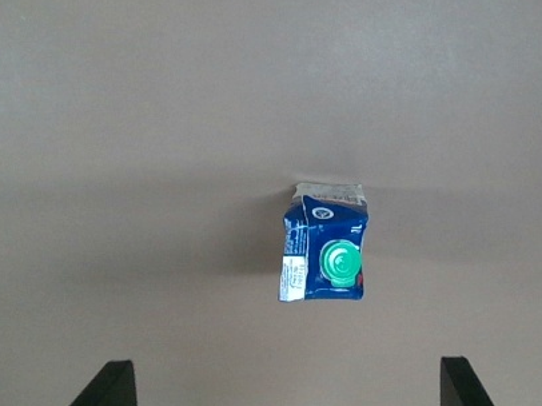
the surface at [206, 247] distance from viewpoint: 62 cm
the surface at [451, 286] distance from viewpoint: 60 cm
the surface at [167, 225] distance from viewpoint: 62 cm
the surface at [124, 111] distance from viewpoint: 60 cm
